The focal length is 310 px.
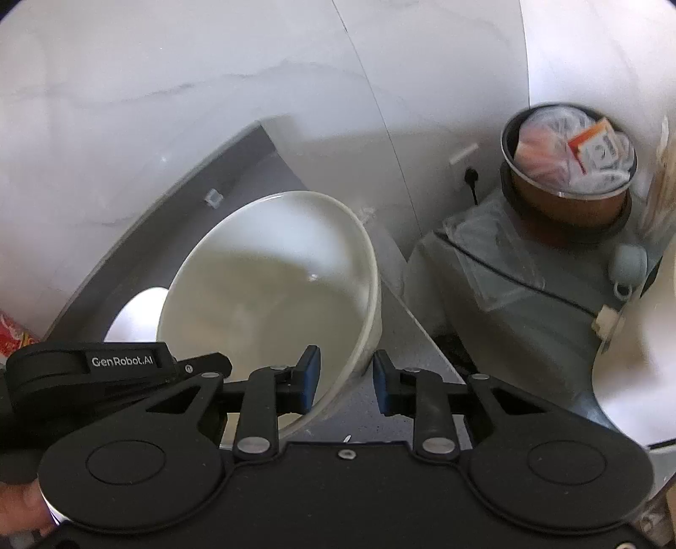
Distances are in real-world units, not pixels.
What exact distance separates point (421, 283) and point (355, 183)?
218mm

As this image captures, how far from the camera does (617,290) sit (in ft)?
1.16

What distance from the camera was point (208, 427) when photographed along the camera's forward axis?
2.64 inches

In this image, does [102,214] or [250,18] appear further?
[102,214]

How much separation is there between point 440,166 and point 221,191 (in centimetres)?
42.2

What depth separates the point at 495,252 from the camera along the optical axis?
1.575 feet

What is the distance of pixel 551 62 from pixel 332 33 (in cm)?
46.3

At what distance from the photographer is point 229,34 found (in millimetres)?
273

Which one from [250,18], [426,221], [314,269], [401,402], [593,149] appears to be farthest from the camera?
[426,221]

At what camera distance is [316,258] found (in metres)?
0.20

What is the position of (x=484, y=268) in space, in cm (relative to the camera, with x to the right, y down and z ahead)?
(21.8, -1.8, 46.6)

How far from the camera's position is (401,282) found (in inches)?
24.77

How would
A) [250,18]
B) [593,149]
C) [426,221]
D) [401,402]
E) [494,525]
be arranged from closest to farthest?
1. [494,525]
2. [401,402]
3. [250,18]
4. [593,149]
5. [426,221]

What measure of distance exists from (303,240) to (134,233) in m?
0.33

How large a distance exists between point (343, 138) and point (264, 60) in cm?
17.9

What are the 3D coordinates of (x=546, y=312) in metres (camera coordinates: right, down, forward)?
(0.296, 0.049, 0.399)

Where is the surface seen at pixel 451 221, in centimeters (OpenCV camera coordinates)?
(18.6, -10.5, 53.2)

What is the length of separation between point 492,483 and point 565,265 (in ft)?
1.64

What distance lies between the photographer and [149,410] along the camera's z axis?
0.06 meters

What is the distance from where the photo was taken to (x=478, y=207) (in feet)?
1.76

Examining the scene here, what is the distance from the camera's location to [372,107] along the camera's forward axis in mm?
437

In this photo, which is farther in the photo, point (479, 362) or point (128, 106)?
point (479, 362)

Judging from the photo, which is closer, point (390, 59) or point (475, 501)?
point (475, 501)
